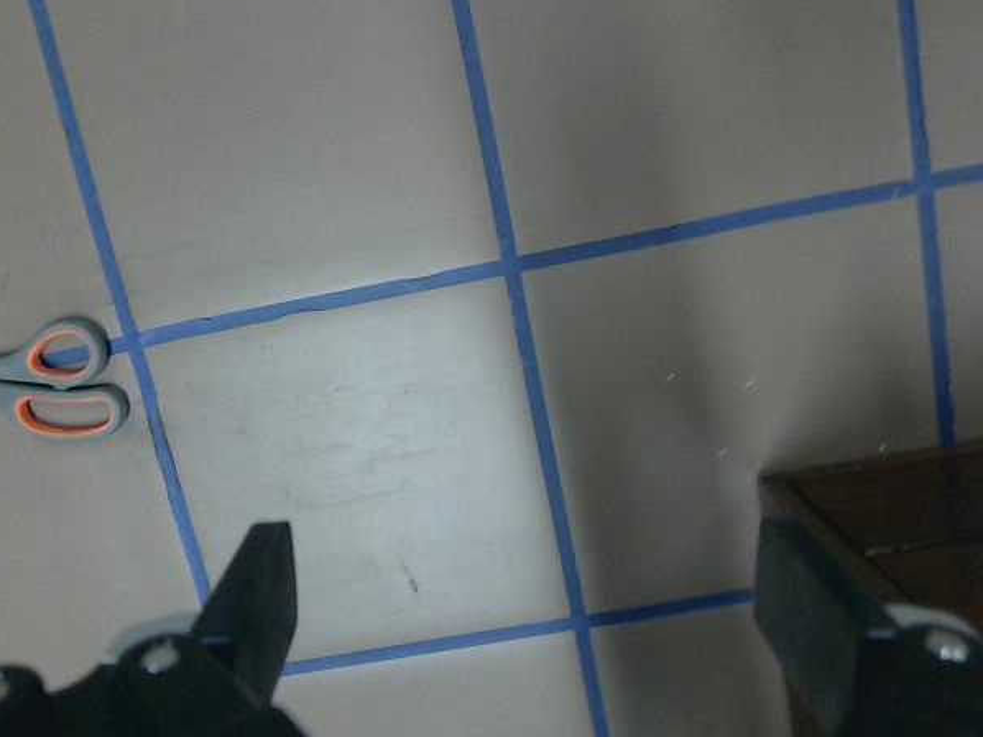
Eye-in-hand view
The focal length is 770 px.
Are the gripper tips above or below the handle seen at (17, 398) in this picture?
below
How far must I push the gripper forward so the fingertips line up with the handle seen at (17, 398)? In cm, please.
about 30.1 centimetres
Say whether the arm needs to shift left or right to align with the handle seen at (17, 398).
left
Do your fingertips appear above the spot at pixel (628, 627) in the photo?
yes
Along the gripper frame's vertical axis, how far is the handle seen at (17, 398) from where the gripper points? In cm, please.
down: 6.2 centimetres
